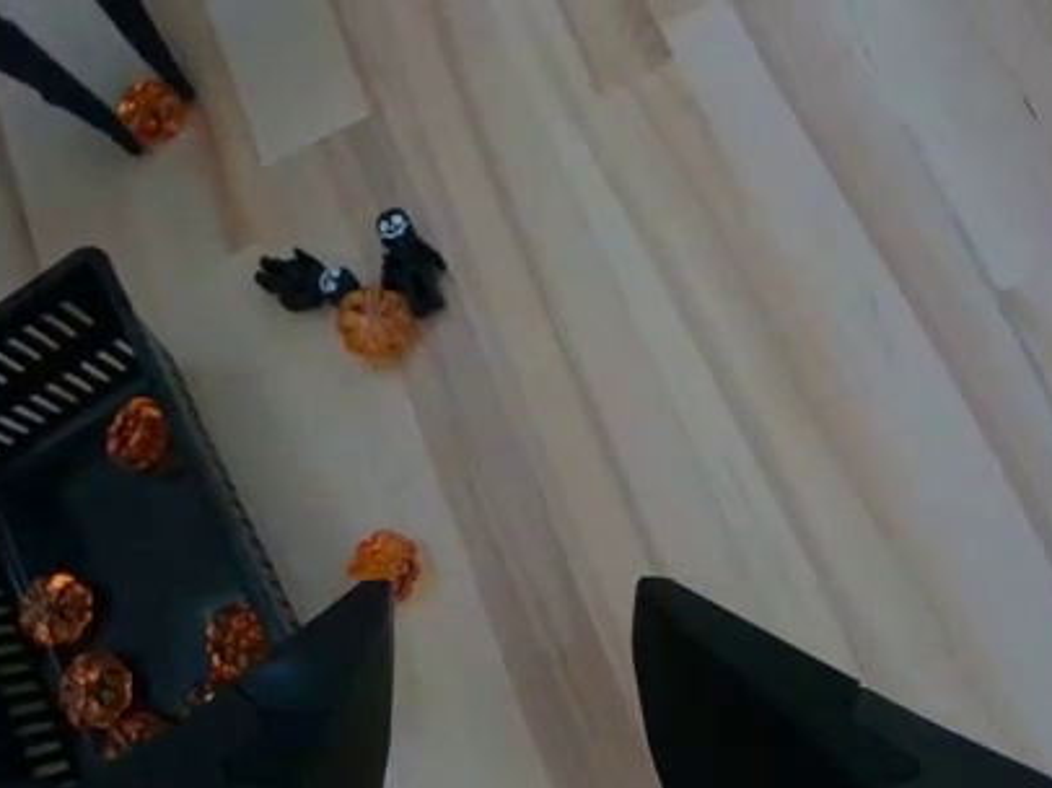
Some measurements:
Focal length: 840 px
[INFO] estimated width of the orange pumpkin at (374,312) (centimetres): 2.5
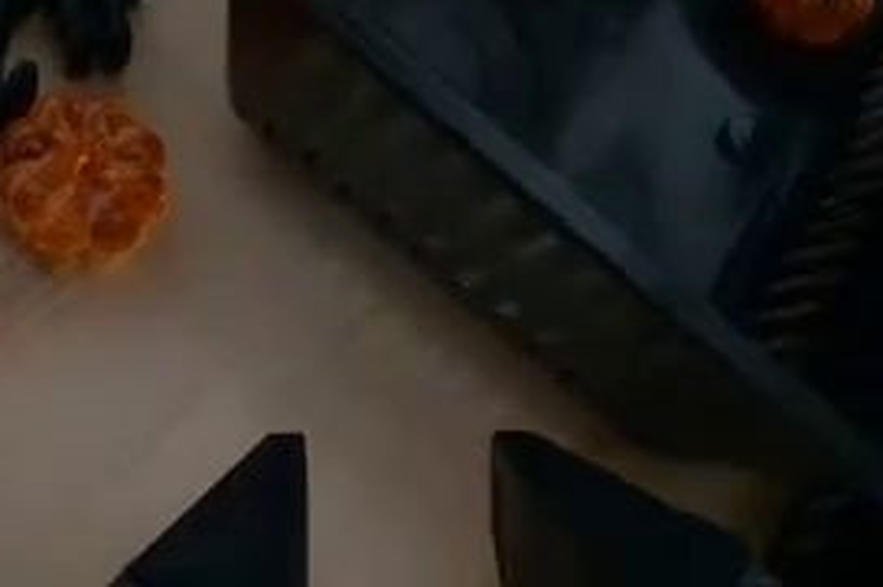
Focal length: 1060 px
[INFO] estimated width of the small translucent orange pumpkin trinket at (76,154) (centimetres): 2.3
